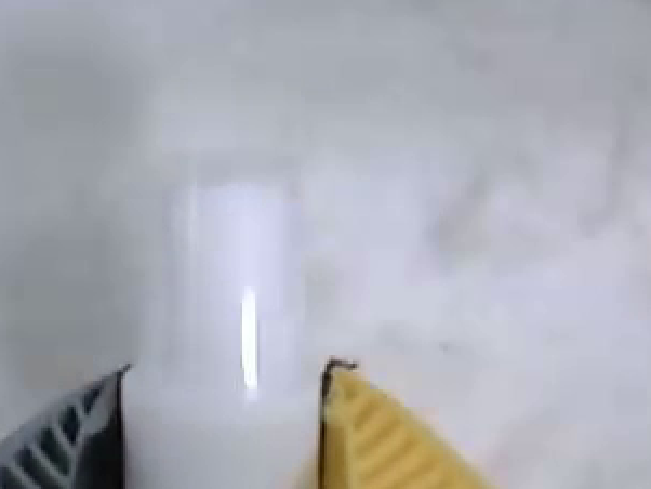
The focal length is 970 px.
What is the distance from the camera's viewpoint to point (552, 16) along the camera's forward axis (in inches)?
5.97

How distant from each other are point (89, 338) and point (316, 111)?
4.8cm

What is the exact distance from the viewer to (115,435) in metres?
0.12

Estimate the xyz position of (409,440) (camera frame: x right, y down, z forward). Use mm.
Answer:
(10, 23, 117)

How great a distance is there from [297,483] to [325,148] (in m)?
0.05

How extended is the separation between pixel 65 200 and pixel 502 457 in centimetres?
7.8

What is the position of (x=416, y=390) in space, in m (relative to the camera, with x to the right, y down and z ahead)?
(0.014, 0.023, 0.152)

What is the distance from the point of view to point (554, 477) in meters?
0.16

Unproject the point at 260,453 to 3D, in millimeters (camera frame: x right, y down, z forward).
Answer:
(-7, 24, 112)

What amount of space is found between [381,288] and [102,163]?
0.05 m

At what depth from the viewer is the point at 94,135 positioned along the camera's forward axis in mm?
140

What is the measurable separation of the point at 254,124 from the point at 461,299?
0.137 feet

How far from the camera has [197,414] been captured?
11.1 centimetres

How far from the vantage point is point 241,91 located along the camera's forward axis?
143 millimetres

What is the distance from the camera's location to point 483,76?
150 mm

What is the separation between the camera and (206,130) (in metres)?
0.14

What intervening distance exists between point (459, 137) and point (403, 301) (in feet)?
0.09

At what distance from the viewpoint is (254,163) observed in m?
0.14
